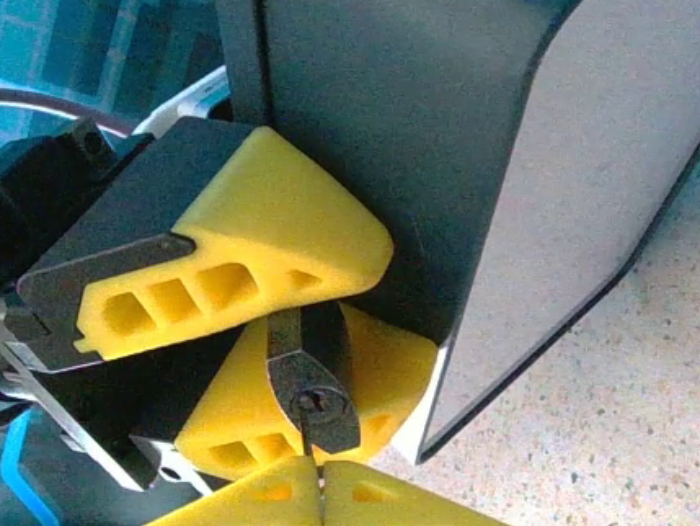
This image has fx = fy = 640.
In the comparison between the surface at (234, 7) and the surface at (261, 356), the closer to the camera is the surface at (234, 7).
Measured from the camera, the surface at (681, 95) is 15 centimeters away.
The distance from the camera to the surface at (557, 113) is 11 centimeters.
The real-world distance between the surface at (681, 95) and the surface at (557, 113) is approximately 7 centimeters.
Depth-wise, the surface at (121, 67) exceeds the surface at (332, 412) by 48 centimeters.
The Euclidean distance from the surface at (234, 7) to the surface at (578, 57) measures 7 centimeters.
